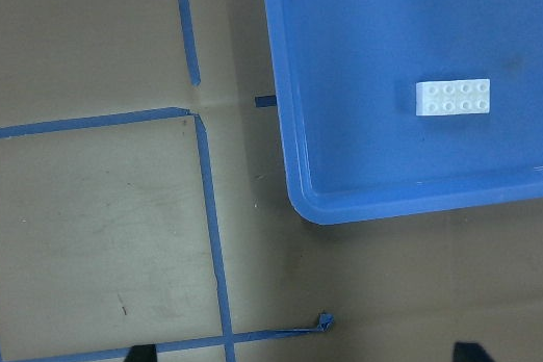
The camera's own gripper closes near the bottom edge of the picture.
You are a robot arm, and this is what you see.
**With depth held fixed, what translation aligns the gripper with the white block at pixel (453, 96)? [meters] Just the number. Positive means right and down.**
0.158, -0.098

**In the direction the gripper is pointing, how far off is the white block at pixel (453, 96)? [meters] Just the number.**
0.309

